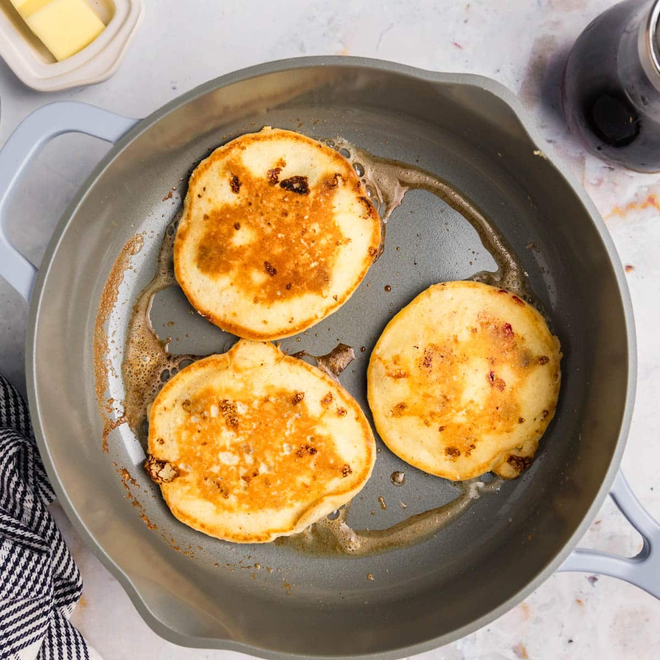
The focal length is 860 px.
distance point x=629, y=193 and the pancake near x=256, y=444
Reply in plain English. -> Roughly 0.199 metres in a straight line.
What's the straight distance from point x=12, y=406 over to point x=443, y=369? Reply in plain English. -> They're about 0.187 metres apart.
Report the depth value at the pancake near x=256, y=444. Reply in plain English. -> Roughly 0.378 metres from the viewpoint.
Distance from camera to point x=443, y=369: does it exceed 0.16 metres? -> Yes
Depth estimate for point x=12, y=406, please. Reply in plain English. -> Its depth is about 0.368 metres.
